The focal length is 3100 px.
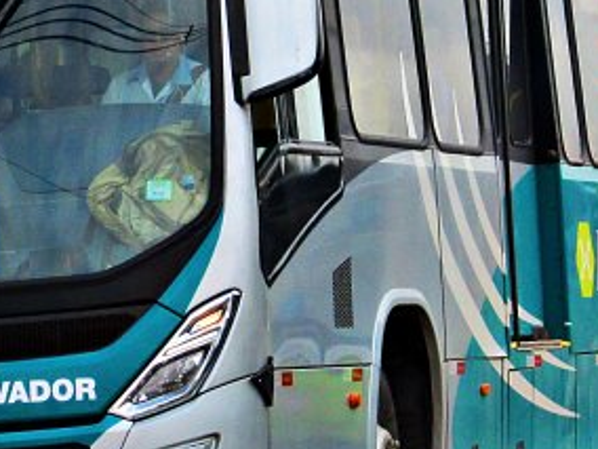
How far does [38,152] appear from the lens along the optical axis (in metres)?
12.0

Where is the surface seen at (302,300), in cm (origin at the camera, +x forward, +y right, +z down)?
(1246, 1, 30)

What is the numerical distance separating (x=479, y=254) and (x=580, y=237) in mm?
1676

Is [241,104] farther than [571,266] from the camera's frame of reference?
No

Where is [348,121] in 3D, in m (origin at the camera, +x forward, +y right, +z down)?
(13.19, 0.21, -0.44)

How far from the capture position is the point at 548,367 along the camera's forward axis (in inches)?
620

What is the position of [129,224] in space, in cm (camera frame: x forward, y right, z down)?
(1191, -65, 0)

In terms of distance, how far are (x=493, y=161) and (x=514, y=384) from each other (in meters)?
1.10

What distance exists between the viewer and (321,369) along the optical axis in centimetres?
1263

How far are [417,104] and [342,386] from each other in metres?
1.88

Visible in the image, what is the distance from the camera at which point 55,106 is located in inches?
473

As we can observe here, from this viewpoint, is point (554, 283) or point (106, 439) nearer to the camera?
point (106, 439)

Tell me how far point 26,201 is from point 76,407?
0.83 m

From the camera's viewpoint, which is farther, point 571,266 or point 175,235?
point 571,266

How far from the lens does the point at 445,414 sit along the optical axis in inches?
551

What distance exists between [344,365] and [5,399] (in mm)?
1666

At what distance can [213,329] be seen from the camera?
11.9 m

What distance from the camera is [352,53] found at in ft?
43.9

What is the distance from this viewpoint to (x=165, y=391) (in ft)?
38.7

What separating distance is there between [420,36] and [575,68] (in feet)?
8.72

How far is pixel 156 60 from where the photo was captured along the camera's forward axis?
1203 centimetres
